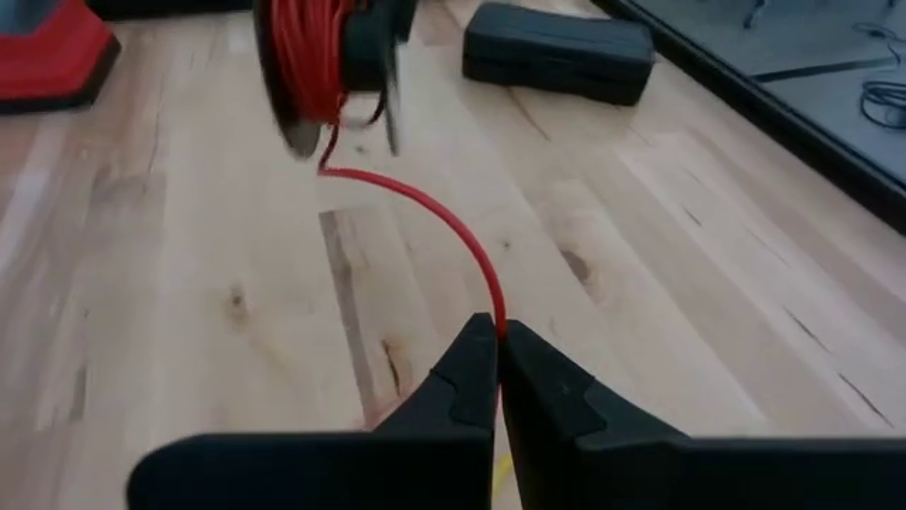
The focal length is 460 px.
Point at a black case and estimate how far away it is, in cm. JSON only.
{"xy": [530, 48], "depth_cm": 37.7}
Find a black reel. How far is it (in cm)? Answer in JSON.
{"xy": [378, 23], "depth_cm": 14.1}
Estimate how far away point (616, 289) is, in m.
0.259
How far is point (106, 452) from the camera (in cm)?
18.9
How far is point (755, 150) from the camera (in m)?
0.358
